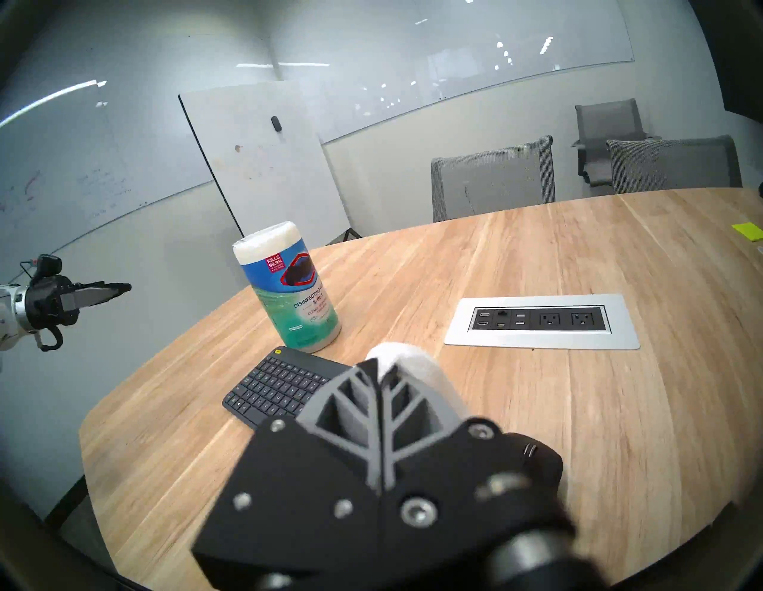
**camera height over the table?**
27.7 cm.

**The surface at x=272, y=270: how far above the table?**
16.7 cm.

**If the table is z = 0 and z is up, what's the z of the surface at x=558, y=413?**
0.0 cm.

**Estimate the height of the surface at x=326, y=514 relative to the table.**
22.4 cm.

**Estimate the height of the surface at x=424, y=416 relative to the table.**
20.2 cm.

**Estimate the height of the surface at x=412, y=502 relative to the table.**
22.0 cm.

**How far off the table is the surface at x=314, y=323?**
5.4 cm.

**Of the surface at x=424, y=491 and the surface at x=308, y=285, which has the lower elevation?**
The surface at x=308, y=285.

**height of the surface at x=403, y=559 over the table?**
22.3 cm.

